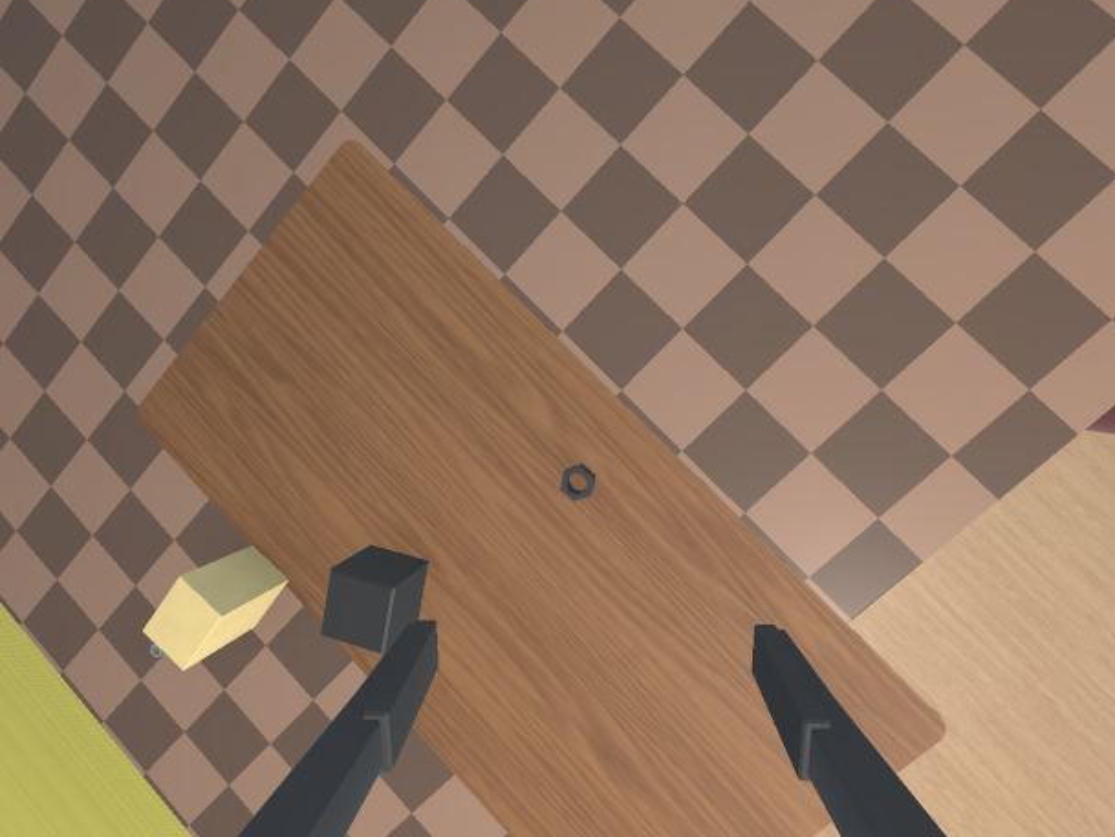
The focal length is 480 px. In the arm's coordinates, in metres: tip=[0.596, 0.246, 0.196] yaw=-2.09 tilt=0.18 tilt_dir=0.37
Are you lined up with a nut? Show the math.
Nut: at (570, 489)
Where the gripper would land: (636, 483)
Error right in the image ~ -0.040 m
Error up in the image ~ -0.004 m
Image right, in the arm's axes = (cos(yaw), sin(yaw)) = (cos(-2.09), sin(-2.09)) = (-0.496, -0.868)
Image up, in the arm's axes = (-sin(yaw), cos(yaw)) = (0.868, -0.496)
Move = error right * image right + error up * image up = -0.040 * (-0.496, -0.868) + (-0.004) * (0.868, -0.496) = (0.016, 0.037) m
New position = tip + move = (0.596, 0.246) + (0.016, 0.037) = (0.612, 0.283) m
Distance to move = sqrt(0.016**2 + 0.037**2) = 0.040 m
Lined up (within 0.02 m)? 0.040 >= 0.02, so no
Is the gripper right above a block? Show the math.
Block: at (374, 597)
Where the gripper would land: (636, 483)
Error right in the image ~ -0.151 m
Error up in the image ~ -0.066 m
Image right, in the arm's axes = (cos(yaw), sin(yaw)) = (cos(-2.09), sin(-2.09)) = (-0.496, -0.868)
Image up, in the arm's axes = (-sin(yaw), cos(yaw)) = (0.868, -0.496)
Move = error right * image right + error up * image up = -0.151 * (-0.496, -0.868) + (-0.066) * (0.868, -0.496) = (0.018, 0.164) m
New position = tip + move = (0.596, 0.246) + (0.018, 0.164) = (0.614, 0.410) m
Distance to move = sqrt(0.018**2 + 0.164**2) = 0.165 m
Lined up (within 0.02 m)? 0.165 >= 0.02, so no
